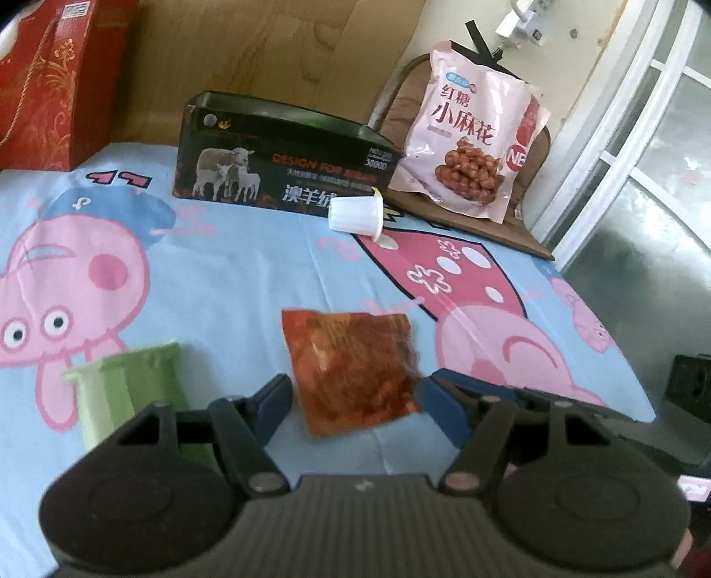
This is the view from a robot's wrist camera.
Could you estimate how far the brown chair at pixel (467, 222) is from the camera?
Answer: Depth: 44.0 centimetres.
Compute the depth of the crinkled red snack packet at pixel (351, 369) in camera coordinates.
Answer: Roughly 16.9 centimetres.
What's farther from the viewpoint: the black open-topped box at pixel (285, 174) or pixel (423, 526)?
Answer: The black open-topped box at pixel (285, 174) is further away.
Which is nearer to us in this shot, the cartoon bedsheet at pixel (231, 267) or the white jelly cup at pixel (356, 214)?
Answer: The cartoon bedsheet is closer.
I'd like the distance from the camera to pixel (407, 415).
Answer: That's 17.9 centimetres.
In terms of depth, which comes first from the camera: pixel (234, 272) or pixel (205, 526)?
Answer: Pixel (205, 526).
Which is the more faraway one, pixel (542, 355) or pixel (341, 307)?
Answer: Looks like pixel (542, 355).
